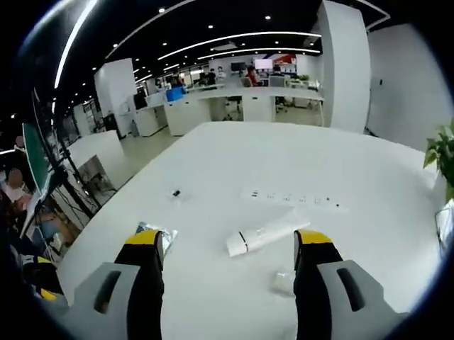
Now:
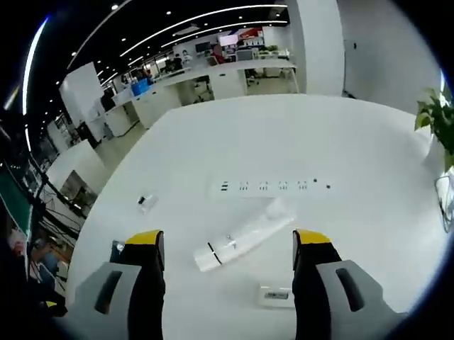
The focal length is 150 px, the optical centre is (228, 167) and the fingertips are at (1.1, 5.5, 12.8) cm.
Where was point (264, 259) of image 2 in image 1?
[282, 251]
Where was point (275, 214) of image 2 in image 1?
[293, 219]
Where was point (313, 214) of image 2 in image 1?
[323, 224]
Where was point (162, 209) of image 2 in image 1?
[195, 203]
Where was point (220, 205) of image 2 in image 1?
[248, 207]
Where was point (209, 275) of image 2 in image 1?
[236, 260]
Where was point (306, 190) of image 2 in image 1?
[320, 205]
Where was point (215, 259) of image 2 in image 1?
[244, 246]
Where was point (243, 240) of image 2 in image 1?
[266, 234]
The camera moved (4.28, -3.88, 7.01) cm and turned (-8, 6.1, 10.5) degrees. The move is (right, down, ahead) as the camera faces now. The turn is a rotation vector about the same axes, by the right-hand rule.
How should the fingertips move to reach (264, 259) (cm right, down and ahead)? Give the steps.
In image 1: (282, 251)
Lens distortion: noticeable, but triangulation still works here
Without the rotation = (282, 251) rotated by (8, -6.1, -10.5) degrees = (273, 215)
Shift in y = 215 - 259 = -44 px
Pixels from centre = 215 - 167 = 48 px
Depth = (focal length * move down - pixels from centre * move ahead) / shift = (150 * (-3.88) - 48 * 7.01) / (-44) = (-582 - 336.48) / (-44) = -918.48 / (-44) = 20.9 cm
Right of the camera: about 6.0 cm
Down from the camera: about 15.4 cm
From the fingertips = (right, down, depth) - fingertips = (6.0, 15.4, 20.9) - (1.1, 5.5, 12.8) = (4.9, 9.9, 8.1) cm
Between the fingers? no
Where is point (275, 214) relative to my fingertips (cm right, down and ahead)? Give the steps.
In image 1: (293, 219)
Lens distortion: noticeable, but triangulation still works here
Without the rotation = (293, 219) rotated by (8, -6.1, -10.5) degrees = (279, 185)
Shift in y = 185 - 214 = -29 px
Pixels from centre = 185 - 167 = 18 px
Depth = (focal length * move down - pixels from centre * move ahead) / shift = (150 * (-3.88) - 18 * 7.01) / (-29) = (-582 - 126.18) / (-29) = -708.18 / (-29) = 24.4 cm
Right of the camera: about 8.3 cm
Down from the camera: about 8.4 cm
From the fingertips = (right, down, depth) - fingertips = (8.3, 8.4, 24.4) - (1.1, 5.5, 12.8) = (7.2, 2.9, 11.6) cm
Between the fingers? no
